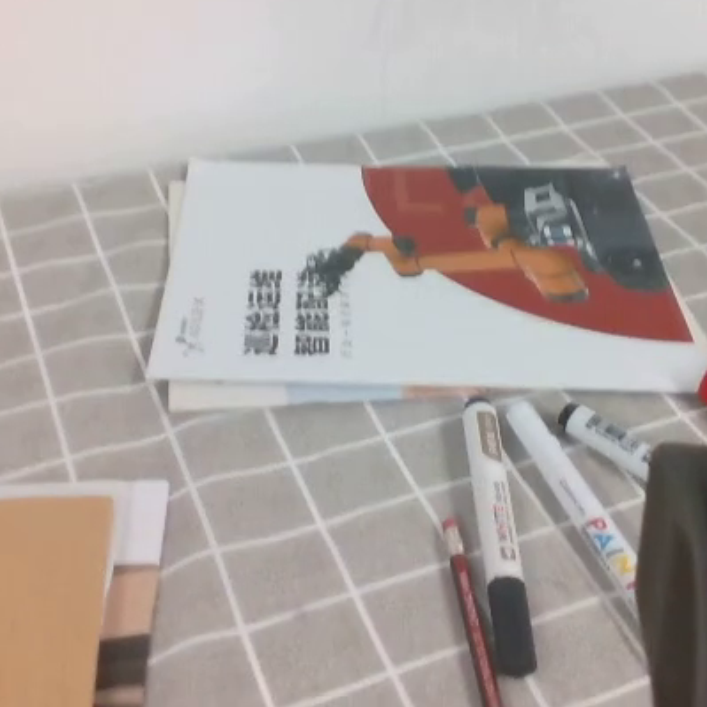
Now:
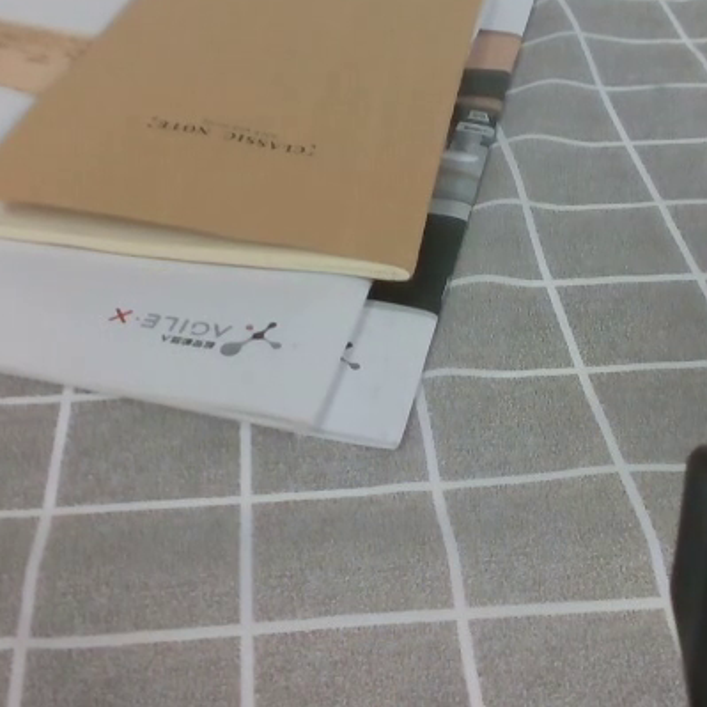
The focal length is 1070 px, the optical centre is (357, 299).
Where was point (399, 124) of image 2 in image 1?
out of view
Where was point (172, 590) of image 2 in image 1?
out of view
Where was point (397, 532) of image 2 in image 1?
out of view
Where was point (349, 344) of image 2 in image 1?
out of view
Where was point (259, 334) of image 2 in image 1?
out of view
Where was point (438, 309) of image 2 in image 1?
out of view
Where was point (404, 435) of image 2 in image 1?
out of view
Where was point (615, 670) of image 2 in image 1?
out of view
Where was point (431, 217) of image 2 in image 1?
out of view
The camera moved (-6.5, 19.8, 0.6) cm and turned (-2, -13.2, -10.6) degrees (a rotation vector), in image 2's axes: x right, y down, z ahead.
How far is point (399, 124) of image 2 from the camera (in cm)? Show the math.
Same point in image 1: out of view, so can't triangulate
Estimated depth: about 37.5 cm
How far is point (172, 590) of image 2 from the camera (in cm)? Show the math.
Same point in image 1: out of view, so can't triangulate
Estimated depth: about 24.8 cm
